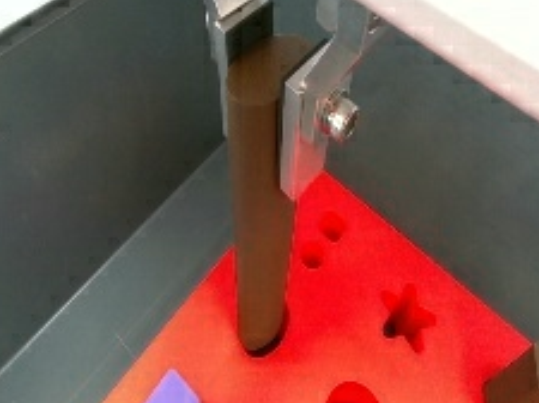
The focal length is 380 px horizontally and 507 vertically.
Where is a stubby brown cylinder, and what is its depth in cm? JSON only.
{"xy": [264, 217], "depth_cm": 14.7}
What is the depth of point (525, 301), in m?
0.27
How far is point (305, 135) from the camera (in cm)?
11.5
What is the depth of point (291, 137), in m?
0.12
